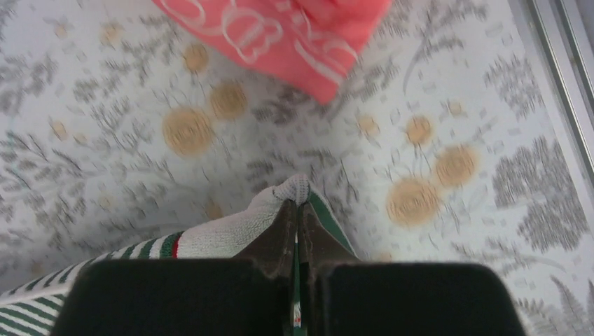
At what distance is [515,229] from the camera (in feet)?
0.760

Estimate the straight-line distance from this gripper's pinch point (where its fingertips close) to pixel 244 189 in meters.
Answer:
0.101

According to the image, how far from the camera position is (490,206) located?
0.754ft

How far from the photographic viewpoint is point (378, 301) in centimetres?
3.1

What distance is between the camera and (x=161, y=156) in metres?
0.241

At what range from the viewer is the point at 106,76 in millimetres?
232

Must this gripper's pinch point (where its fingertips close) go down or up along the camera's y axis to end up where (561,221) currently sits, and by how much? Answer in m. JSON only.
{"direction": "down", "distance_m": 0.021}

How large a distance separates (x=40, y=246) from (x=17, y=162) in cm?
7.6

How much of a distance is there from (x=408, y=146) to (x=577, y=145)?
0.121m

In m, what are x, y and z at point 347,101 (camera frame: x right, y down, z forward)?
(0.035, -0.051, 0.223)

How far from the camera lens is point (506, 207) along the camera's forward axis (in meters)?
0.229

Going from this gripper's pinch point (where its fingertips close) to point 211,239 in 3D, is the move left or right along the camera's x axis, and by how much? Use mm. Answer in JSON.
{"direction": "left", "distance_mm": 45}

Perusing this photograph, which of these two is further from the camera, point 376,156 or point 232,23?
point 376,156

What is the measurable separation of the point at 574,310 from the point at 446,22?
0.247 metres

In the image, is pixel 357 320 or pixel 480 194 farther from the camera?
pixel 480 194

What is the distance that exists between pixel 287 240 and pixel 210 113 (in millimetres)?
166

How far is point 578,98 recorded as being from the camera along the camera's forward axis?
213 mm

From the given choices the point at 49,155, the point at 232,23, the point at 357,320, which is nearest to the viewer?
the point at 357,320

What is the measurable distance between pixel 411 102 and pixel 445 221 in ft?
0.314

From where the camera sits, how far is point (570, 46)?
20.7cm

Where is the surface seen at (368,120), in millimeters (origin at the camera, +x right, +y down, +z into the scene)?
(51, -38, 224)

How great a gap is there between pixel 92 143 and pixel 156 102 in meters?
0.065

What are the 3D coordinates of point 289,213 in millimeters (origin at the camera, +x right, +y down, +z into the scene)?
(-4, 17, 123)

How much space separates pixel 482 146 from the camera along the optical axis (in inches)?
8.74

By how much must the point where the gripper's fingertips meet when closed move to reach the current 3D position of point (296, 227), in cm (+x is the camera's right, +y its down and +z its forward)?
(0.0, 0.3, -4.0)

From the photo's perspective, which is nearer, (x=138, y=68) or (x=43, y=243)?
(x=138, y=68)

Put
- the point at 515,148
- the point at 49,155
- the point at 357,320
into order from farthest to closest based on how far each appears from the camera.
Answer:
the point at 49,155 > the point at 515,148 > the point at 357,320
